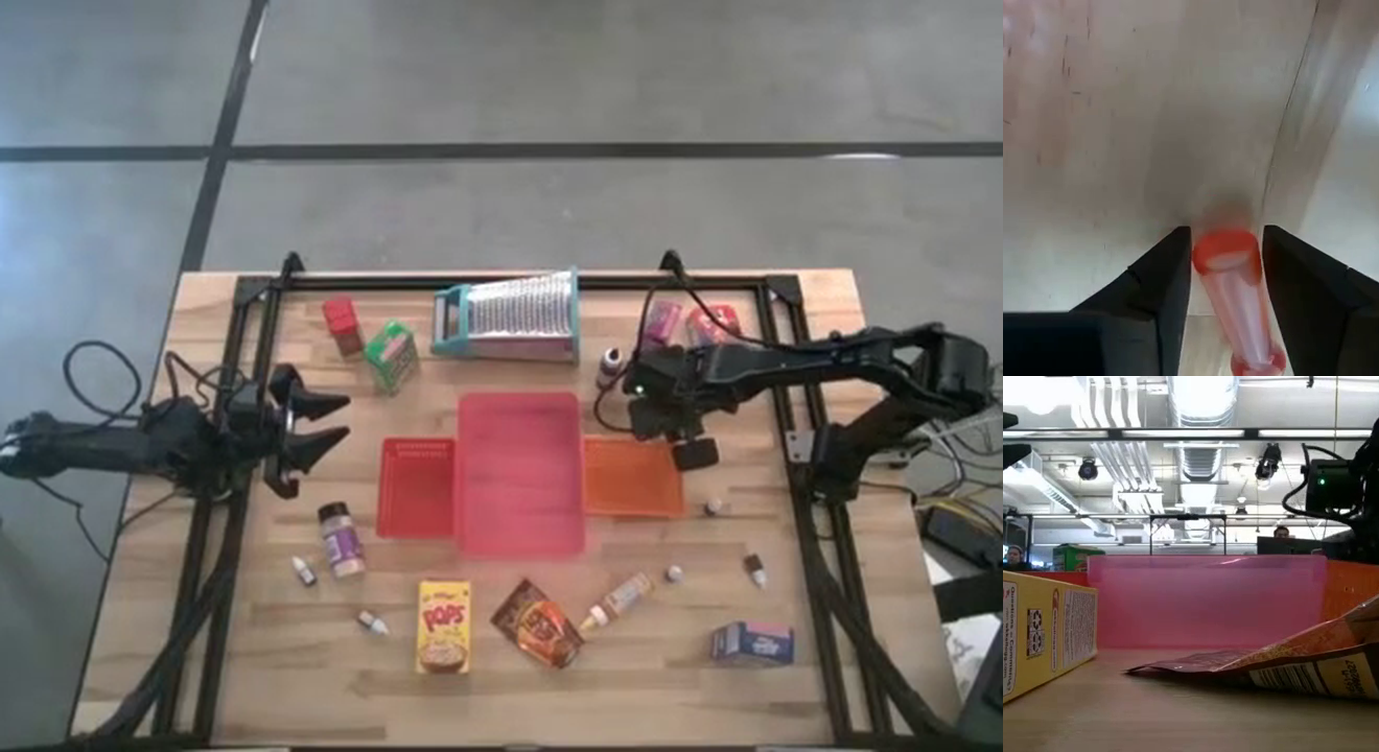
Compute the depth of the red cap seen at (1208,248) in camera coordinates.
A. 49 mm
B. 103 mm
B
What's the left-right separation from the fingertips to the red cap seen at (1208,248)?
8 mm left.
